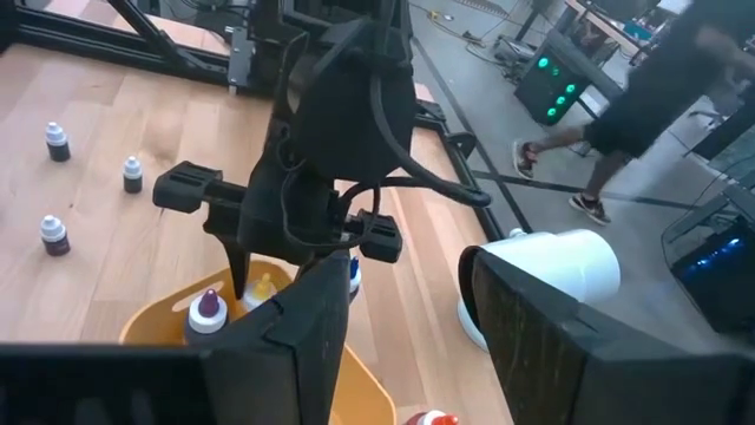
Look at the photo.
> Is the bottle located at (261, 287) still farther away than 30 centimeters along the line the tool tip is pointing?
nope
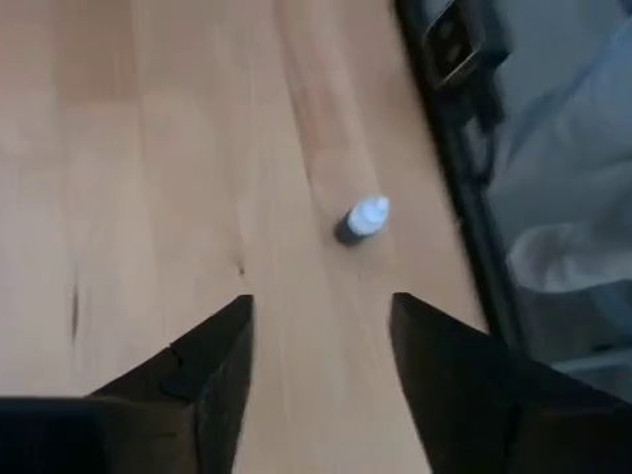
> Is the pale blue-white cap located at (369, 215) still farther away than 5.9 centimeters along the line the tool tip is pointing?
yep
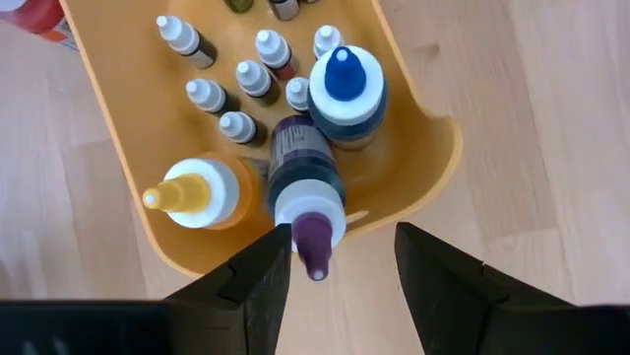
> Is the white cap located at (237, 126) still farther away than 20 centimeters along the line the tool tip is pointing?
nope
